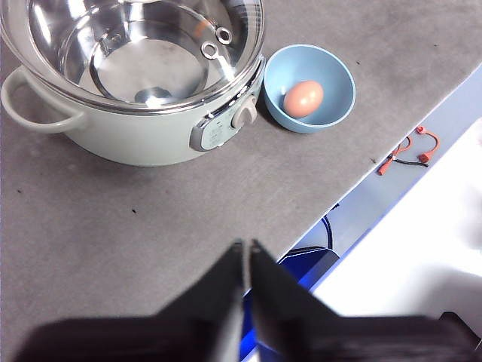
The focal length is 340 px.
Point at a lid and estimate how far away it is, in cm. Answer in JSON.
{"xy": [123, 56], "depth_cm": 41.9}
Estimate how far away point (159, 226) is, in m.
0.392
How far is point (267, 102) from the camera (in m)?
0.421
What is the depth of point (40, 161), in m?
0.395
